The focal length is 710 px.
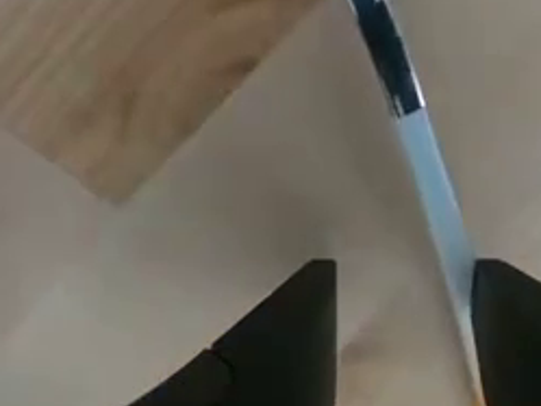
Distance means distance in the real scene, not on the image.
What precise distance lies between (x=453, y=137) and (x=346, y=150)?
0.057 ft

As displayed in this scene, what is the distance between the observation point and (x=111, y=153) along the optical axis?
0.110 metres

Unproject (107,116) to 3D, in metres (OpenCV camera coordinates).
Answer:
(-0.024, -0.013, 0.108)

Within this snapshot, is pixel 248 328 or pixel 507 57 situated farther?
pixel 507 57

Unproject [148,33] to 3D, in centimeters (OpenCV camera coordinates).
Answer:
(-1.7, -2.5, 10.3)

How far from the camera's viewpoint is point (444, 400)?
13.5cm

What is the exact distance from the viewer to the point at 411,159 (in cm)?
11.2

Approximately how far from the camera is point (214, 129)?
11.0 cm

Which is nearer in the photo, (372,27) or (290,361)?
(290,361)

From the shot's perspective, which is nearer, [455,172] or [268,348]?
[268,348]

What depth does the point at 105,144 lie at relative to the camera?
11.0cm

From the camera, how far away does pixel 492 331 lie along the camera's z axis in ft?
0.310

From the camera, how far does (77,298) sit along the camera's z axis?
0.392 feet

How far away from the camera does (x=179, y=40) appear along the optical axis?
104mm

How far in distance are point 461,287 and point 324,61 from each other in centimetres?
4.8

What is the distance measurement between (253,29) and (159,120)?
20 mm

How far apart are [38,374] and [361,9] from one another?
81 mm

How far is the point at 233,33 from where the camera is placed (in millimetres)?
103

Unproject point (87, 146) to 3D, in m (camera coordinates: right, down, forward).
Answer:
(-0.027, -0.009, 0.110)

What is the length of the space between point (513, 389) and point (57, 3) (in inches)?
3.18
